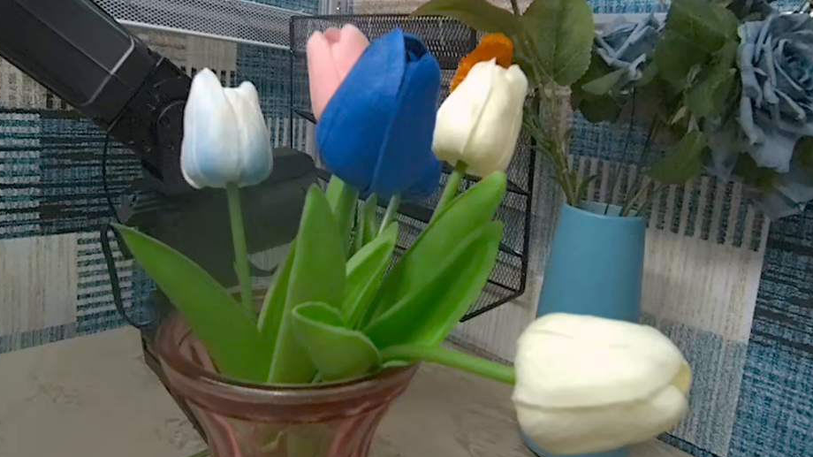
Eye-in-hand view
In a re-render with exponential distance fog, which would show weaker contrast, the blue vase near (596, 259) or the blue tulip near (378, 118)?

the blue vase

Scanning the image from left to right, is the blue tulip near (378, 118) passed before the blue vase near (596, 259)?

yes

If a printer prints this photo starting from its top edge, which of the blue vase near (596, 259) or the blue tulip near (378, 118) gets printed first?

the blue tulip

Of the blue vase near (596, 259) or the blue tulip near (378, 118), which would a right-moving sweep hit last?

the blue vase

